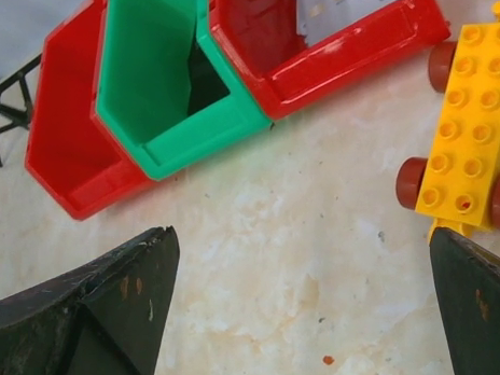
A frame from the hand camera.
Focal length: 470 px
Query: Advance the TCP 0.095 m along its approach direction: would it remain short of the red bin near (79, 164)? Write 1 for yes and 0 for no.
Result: 1
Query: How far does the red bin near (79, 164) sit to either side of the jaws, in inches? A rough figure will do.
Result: 8 in to the left.
